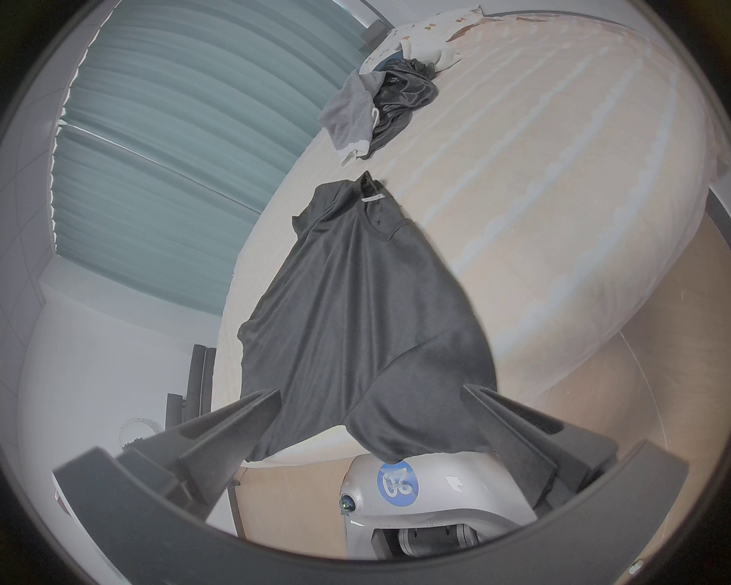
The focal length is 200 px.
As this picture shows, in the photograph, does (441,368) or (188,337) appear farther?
(188,337)

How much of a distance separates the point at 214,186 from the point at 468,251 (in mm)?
1862

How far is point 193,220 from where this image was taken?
1.336 metres

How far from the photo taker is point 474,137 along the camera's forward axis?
0.649ft

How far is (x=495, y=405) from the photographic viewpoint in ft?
0.202

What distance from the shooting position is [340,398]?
21.8 centimetres

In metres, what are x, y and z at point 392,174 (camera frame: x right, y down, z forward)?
(0.047, -0.198, 0.298)

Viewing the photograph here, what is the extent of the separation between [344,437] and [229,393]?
2.066 feet

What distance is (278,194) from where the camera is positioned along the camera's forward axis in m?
1.091

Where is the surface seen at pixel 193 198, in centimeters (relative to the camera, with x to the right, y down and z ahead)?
(-141.9, -78.5, 120.3)

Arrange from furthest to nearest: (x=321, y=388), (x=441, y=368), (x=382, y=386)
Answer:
1. (x=321, y=388)
2. (x=382, y=386)
3. (x=441, y=368)

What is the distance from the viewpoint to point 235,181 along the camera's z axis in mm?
1266

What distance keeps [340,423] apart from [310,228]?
37.9 centimetres

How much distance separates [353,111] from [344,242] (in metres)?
0.341

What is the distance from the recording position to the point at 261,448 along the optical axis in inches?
12.17

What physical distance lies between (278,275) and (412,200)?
391mm

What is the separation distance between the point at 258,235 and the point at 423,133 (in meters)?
1.072

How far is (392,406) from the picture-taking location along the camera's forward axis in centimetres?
17.3

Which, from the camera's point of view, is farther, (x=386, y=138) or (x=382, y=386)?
(x=386, y=138)

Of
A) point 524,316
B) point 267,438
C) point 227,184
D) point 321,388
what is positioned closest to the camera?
point 524,316

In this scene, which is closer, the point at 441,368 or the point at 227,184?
the point at 441,368

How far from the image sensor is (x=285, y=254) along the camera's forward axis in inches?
21.01

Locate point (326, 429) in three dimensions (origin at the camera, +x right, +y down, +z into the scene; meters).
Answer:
(-0.048, 0.170, 0.216)
